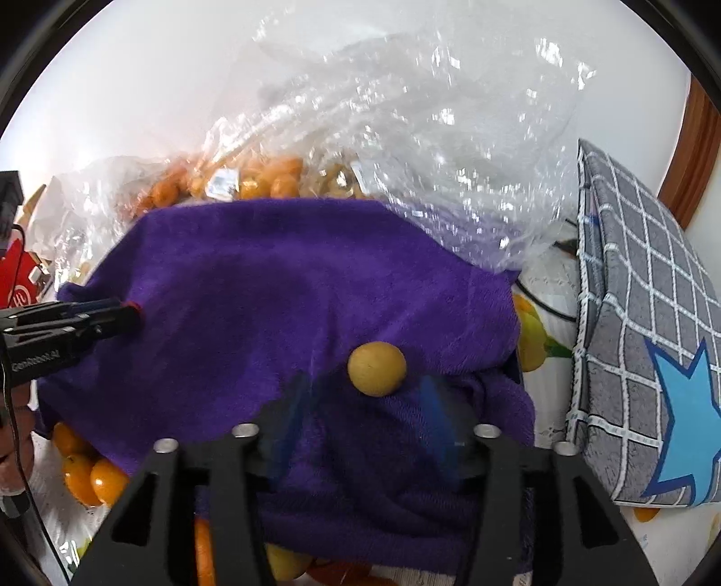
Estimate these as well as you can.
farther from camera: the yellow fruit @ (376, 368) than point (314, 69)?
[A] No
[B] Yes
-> A
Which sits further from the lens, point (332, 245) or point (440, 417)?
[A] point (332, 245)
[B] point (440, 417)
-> A
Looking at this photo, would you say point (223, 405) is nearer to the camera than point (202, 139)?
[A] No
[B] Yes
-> B
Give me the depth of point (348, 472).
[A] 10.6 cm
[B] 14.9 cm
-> A
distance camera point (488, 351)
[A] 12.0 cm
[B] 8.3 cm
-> A
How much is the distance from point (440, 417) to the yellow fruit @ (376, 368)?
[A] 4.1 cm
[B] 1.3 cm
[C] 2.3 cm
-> A
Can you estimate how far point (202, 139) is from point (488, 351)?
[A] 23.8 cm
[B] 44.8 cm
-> B
